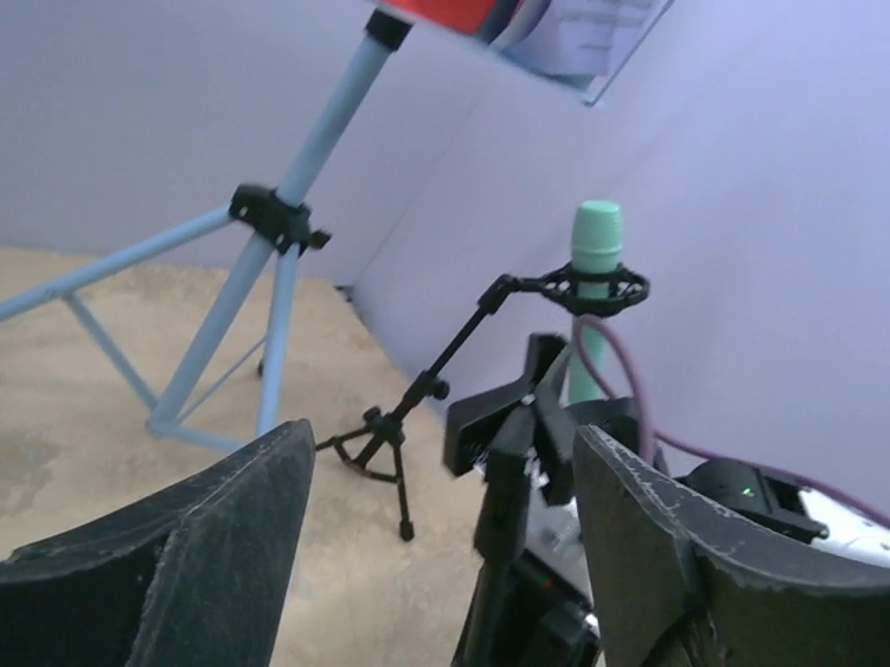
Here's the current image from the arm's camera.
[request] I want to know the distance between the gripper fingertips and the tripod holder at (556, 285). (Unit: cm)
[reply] 40.4 centimetres.
